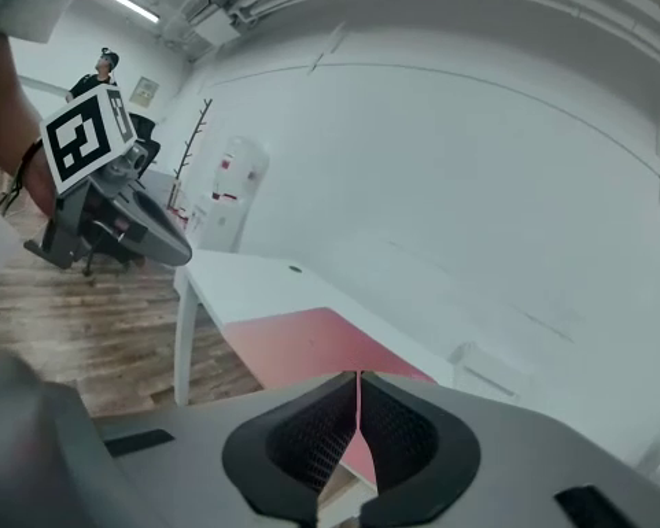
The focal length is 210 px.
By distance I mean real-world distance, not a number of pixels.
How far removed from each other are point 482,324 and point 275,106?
205.6cm

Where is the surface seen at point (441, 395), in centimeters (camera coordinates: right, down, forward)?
(4.4, 5.6, 6.9)

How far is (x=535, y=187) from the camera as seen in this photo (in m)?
0.629

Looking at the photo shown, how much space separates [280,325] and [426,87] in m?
1.387

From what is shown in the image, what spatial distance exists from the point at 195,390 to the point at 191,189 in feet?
6.359

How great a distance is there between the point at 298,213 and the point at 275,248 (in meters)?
0.278

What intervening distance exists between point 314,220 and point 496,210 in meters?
0.945

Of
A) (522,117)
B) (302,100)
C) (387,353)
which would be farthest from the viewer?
(302,100)

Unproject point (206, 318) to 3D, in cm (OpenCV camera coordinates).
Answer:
(-92.3, 39.6, 144.0)

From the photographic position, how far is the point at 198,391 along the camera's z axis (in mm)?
910

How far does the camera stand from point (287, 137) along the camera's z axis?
1.358 m

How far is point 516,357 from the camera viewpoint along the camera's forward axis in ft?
2.123

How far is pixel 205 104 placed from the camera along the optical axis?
179.6 centimetres

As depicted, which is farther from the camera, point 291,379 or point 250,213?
point 250,213

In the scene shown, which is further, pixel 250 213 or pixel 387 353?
pixel 250 213

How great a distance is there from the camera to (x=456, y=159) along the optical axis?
81.9cm

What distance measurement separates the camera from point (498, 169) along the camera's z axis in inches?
28.25

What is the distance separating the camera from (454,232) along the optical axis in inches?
32.35

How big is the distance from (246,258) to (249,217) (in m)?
0.772

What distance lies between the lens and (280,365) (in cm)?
37.9

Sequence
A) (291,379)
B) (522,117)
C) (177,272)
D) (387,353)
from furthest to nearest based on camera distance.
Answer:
(177,272) → (522,117) → (387,353) → (291,379)

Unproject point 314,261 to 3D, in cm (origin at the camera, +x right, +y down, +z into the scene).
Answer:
(-8.7, -1.6, 118.8)
